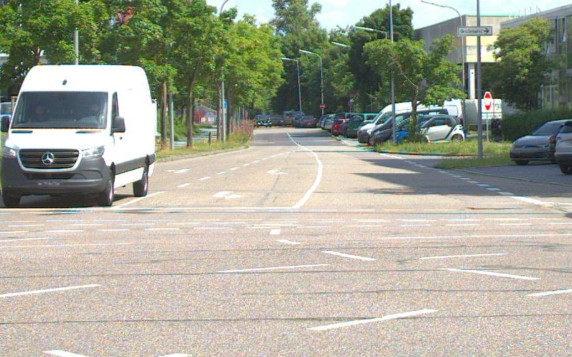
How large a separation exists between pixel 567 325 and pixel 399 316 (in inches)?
51.4

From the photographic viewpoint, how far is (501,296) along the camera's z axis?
55.4ft

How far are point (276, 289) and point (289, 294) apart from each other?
265 millimetres

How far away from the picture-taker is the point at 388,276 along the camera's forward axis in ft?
60.4

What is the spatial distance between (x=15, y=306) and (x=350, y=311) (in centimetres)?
257

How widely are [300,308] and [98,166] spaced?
22438mm

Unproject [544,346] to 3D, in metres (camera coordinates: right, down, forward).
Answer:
(1.64, 1.06, 13.60)

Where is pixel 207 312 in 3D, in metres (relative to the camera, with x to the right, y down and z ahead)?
(-0.58, 0.98, 15.78)

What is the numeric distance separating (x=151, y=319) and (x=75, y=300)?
1694mm

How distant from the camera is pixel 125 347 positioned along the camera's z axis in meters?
13.6

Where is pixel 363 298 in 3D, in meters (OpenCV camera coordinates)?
(0.61, 0.93, 16.80)

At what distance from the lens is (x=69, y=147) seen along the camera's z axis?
3823 centimetres

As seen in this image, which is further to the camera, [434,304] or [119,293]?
[119,293]

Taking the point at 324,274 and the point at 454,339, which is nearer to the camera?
the point at 454,339

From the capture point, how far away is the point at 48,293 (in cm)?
1727

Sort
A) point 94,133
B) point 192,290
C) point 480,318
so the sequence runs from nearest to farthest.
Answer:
point 480,318 < point 192,290 < point 94,133

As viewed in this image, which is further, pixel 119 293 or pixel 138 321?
pixel 119 293

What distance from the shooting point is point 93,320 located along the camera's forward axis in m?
15.2

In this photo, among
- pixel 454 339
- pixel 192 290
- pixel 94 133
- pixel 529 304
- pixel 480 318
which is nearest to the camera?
pixel 454 339

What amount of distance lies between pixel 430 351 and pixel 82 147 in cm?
2532

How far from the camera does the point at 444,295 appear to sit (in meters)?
17.1

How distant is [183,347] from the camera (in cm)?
1360

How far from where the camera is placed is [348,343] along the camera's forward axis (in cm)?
1373
